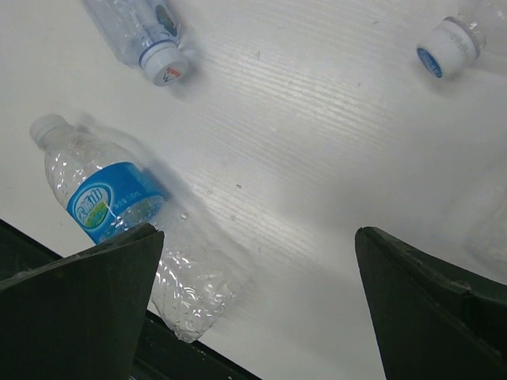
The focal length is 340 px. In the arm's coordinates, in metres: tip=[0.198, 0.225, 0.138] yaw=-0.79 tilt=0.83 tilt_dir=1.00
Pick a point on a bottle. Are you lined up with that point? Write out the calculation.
Bottle: pixel (135, 23)
Going straight down, the gripper lands at: (297, 200)
Gap right in the image ≈ -0.120 m
Gap up in the image ≈ 0.136 m
Image right, in the arm's axes = (cos(yaw), sin(yaw)) = (cos(-0.79), sin(-0.79)) = (0.704, -0.710)
Image up, in the arm's axes = (-sin(yaw), cos(yaw)) = (0.710, 0.704)
Move = gap right × image right + gap up × image up = -0.120 × (0.704, -0.710) + 0.136 × (0.710, 0.704) = (0.012, 0.181) m
Target = tip + move = (0.198, 0.225) + (0.012, 0.181) = (0.210, 0.406) m
Length of the move = √(0.012² + 0.181²) = 0.181 m
Lined up (within 0.02 m)? 0.181 ≥ 0.02, so no
